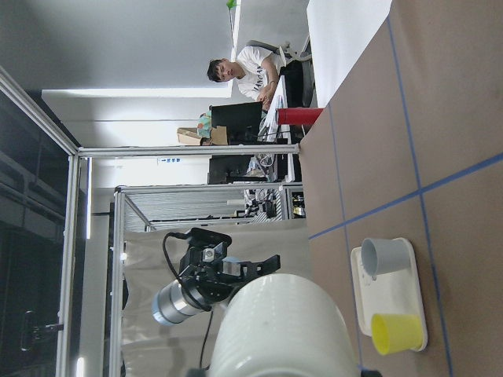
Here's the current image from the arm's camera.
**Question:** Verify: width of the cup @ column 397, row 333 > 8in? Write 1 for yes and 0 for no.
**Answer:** 0

